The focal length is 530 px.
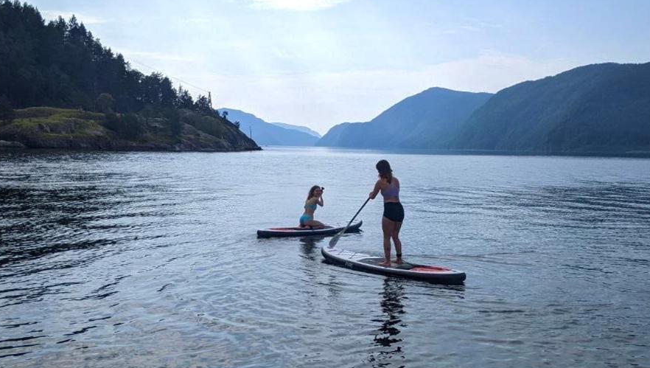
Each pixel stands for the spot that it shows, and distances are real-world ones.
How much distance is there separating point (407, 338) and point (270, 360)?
3327 millimetres

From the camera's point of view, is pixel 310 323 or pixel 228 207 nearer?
pixel 310 323

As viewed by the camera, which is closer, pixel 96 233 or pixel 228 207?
pixel 96 233

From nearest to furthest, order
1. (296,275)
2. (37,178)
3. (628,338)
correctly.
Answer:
(628,338)
(296,275)
(37,178)

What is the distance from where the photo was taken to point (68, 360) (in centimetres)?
1057

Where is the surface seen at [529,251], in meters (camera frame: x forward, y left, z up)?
(23.16, -9.12, -3.03)

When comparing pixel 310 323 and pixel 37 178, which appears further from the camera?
pixel 37 178

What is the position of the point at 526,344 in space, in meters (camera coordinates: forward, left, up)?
(11.69, -4.55, -3.63)

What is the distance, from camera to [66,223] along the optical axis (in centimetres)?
2914

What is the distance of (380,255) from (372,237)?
6470 millimetres

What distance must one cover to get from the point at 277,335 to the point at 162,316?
3285mm

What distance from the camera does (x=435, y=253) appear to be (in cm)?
2280

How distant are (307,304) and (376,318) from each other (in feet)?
7.11

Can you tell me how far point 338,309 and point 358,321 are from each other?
1217 millimetres

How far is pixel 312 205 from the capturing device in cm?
2734

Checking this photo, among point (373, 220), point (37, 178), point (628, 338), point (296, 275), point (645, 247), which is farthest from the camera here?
point (37, 178)

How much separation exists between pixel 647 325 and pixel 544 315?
2472mm

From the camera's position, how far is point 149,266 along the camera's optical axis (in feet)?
63.3

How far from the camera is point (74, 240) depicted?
24.3 meters

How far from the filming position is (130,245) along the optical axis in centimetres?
2337

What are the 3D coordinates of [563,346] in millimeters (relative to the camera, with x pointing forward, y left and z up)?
(11615, -5366, -3651)

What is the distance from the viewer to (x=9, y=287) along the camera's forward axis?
16009 millimetres

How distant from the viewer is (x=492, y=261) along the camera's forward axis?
2101 cm
